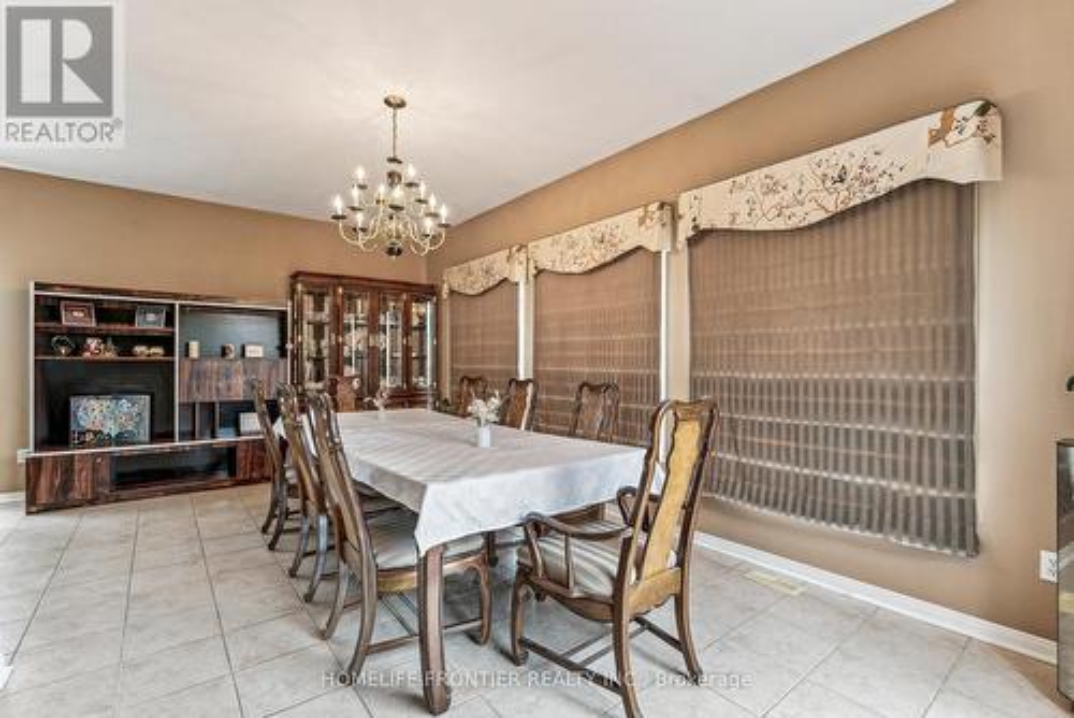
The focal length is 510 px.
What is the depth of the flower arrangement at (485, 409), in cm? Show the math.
Edge pixels: (466, 408), (501, 408)
Physical span ≈ 18.4 cm
Span in the image = 501 - 466 = 35 px
Depth = focal length * physical span / span in the image = 510 * 18.4 / 35 = 268.1 cm
